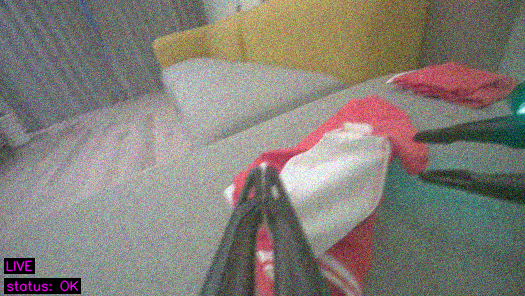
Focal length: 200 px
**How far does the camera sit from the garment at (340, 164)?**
133 mm

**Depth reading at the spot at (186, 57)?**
2383 mm

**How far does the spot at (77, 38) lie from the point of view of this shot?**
2505 mm

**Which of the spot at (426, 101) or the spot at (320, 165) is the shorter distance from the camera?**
The spot at (320, 165)

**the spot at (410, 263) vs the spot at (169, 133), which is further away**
The spot at (169, 133)

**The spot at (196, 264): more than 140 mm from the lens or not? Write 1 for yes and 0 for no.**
1

